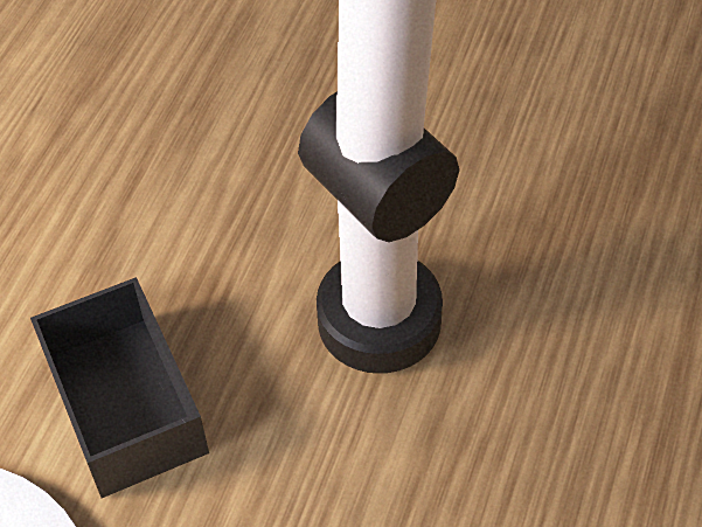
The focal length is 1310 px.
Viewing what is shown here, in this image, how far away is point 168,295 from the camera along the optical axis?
3.290ft

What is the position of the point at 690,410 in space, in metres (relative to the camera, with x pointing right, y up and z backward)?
(0.242, -0.105, -0.934)

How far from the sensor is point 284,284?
3.301 ft

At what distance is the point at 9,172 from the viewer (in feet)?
3.541

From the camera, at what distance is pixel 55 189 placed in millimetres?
1067

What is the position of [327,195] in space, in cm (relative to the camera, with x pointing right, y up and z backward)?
(-1.9, 5.5, -105.7)

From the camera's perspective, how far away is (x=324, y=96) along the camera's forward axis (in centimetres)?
112.1

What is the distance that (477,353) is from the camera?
0.966m

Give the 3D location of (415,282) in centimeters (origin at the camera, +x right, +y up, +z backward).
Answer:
(4.5, -1.3, -92.5)

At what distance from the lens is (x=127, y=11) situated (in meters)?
1.189

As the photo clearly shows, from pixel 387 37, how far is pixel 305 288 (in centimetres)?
32.7

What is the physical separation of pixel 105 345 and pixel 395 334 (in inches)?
8.60

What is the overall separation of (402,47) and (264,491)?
34.3 centimetres

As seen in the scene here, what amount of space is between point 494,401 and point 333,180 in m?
0.227

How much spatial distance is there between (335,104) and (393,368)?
0.734ft

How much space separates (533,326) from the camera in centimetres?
97.8

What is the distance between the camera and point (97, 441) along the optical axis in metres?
0.926

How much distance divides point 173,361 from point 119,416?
68 mm
